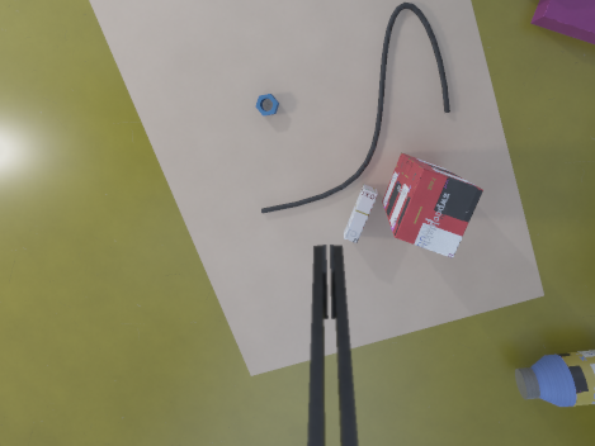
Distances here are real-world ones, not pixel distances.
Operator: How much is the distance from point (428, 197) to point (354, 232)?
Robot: ~12 centimetres
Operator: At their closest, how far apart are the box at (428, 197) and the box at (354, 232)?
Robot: ~1 centimetre
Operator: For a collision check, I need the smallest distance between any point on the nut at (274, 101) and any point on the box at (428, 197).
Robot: ~13 centimetres
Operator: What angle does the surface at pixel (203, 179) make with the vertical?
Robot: ~90 deg
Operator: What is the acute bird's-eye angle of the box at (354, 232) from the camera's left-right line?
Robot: ~70 deg
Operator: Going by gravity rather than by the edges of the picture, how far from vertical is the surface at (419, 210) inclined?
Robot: ~90 deg
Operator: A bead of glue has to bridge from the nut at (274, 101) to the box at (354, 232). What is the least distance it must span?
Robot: ~11 centimetres
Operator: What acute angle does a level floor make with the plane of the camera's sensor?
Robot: ~17 deg
